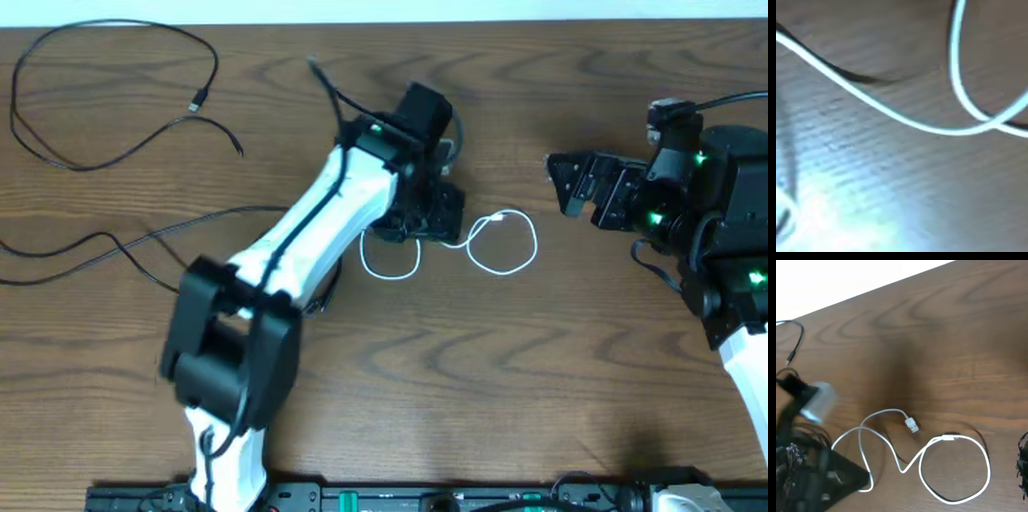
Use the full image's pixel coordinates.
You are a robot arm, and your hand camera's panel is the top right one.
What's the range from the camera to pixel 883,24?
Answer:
160 millimetres
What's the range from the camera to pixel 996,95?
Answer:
185 millimetres
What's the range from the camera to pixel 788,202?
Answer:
172 millimetres
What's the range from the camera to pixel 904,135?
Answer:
178 millimetres
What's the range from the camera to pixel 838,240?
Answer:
185 millimetres
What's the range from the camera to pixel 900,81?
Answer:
170 millimetres
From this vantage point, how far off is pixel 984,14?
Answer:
171 millimetres
